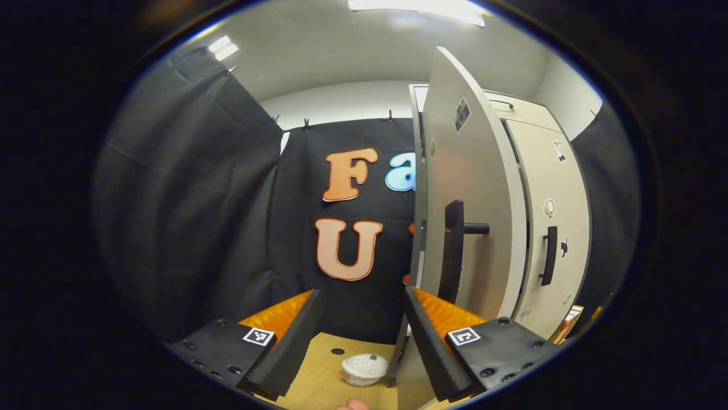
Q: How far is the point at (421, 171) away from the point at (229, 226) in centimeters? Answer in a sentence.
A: The point at (421, 171) and the point at (229, 226) sit about 67.7 cm from each other.
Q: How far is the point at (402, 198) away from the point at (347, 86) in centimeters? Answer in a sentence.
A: The point at (402, 198) and the point at (347, 86) sit about 210.2 cm from each other.
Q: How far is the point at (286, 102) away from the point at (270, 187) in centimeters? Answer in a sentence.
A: The point at (286, 102) and the point at (270, 187) sit about 220.8 cm from each other.
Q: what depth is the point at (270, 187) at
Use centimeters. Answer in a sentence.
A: The camera sees the point at (270, 187) at a depth of 83.1 cm.
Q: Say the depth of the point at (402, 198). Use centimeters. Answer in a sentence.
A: The point at (402, 198) is at a depth of 81.8 cm.
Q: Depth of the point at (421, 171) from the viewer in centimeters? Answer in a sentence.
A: The z-distance from the camera to the point at (421, 171) is 36.6 cm.
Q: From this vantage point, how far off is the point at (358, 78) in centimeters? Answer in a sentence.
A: Looking through the camera, the point at (358, 78) is about 189.1 cm away.
